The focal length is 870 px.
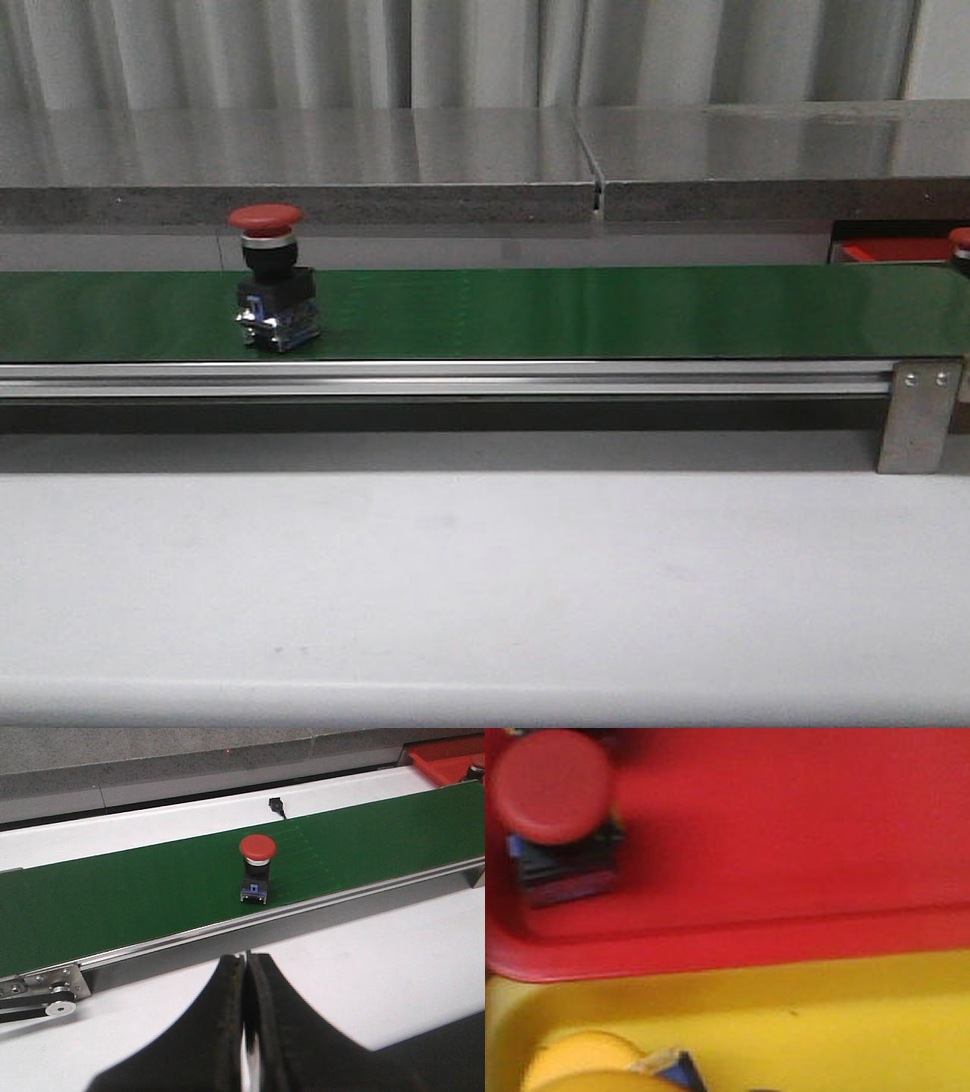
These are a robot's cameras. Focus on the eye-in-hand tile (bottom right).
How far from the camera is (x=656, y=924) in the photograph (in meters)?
0.328

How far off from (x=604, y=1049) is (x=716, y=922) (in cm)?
10.0

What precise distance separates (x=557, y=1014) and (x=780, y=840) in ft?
0.363

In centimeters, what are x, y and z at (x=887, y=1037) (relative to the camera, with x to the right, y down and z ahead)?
(5.7, 4.6, 32.7)

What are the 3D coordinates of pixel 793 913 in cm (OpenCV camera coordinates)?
(2.4, 0.1, 33.5)

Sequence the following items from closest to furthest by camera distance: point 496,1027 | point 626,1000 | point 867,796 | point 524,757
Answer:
point 524,757 < point 496,1027 < point 626,1000 < point 867,796

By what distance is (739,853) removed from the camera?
0.342 metres

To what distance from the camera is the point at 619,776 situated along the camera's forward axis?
34.7 centimetres

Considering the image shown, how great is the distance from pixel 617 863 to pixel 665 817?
0.089ft

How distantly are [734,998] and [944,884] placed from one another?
0.092 metres

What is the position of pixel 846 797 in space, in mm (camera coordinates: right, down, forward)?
(46, -44, 355)

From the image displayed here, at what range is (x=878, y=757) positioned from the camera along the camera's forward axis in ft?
1.187

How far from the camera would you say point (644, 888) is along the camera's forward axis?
33.3 centimetres

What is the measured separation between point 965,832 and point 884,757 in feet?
0.140

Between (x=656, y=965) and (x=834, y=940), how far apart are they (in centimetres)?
6.1

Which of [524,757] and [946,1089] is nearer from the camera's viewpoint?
[524,757]

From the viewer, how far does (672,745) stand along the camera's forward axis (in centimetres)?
35.4

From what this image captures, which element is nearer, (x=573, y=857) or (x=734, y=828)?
(x=573, y=857)

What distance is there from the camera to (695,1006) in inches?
12.49

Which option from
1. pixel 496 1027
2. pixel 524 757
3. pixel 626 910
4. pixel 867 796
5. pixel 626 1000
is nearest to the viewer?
pixel 524 757

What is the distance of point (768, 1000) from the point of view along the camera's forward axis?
1.053 feet

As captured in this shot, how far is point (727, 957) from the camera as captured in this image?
0.980 ft
